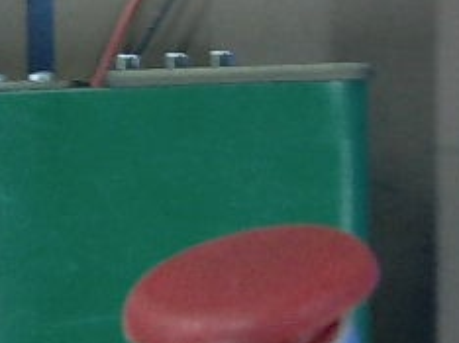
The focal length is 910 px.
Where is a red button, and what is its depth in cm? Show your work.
Position in the image: (246, 304)
Endpoints: (126, 335), (377, 272)
Size in pixels = sqrt((377 - 126)^2 + (335 - 272)^2) = 259 px
Actual size ≈ 4.3 cm
Depth = focal length * actual size / size in pixels = 910 * 4.3 / 259 = 15.1 cm
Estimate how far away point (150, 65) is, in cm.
33.7
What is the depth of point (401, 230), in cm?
34.7
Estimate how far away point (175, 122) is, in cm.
27.3
